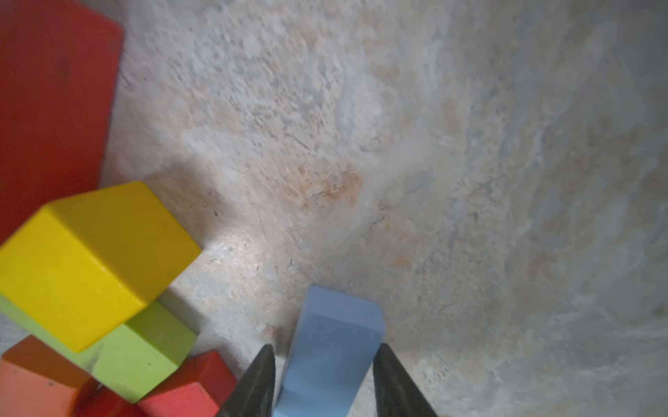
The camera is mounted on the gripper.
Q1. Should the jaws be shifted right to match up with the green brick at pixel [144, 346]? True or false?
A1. false

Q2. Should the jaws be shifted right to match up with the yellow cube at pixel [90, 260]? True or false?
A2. false

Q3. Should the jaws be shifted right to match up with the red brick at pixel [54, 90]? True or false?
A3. false

